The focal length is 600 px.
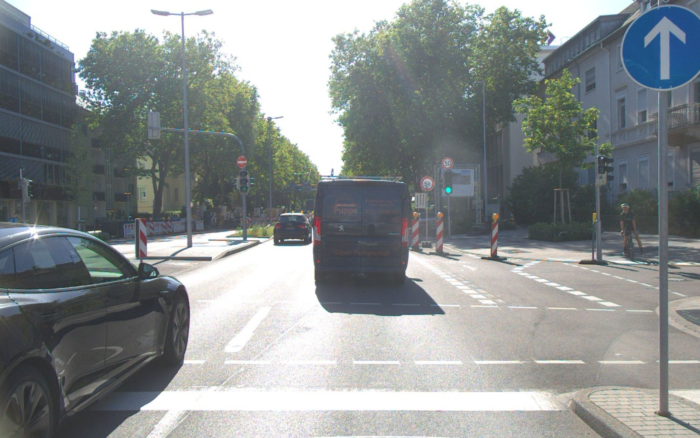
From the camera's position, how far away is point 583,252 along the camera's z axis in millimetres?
21003

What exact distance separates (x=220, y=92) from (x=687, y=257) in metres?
51.3

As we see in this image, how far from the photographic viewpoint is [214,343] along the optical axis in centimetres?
714

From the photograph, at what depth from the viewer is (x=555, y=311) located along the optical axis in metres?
9.73

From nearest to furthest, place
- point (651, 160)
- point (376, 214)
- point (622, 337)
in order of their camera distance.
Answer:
point (622, 337), point (376, 214), point (651, 160)

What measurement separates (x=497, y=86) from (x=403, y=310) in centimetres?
4225

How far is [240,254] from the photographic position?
21.9 m

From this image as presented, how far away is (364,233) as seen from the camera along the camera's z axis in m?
12.1

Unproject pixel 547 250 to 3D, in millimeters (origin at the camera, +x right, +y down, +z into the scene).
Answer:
(7439, 1128, 22379)

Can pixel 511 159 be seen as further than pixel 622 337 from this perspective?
Yes

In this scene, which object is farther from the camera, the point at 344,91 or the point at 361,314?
the point at 344,91

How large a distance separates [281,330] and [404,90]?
41705 mm

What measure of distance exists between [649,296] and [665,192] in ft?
76.1

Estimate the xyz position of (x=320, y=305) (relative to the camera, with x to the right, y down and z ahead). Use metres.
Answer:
(-0.50, 1.38, 10.04)

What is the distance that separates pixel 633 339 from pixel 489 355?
2240mm

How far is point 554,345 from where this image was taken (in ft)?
23.6

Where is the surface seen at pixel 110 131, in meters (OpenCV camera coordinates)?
(-23.02, -8.04, 57.45)

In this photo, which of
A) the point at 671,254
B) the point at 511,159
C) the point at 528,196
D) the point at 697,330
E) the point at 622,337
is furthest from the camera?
the point at 511,159

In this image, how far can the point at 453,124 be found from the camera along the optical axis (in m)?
49.7

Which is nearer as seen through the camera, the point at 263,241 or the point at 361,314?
the point at 361,314

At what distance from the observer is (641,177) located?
3441 centimetres

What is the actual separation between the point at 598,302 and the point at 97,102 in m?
52.8

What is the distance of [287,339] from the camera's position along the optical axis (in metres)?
7.43
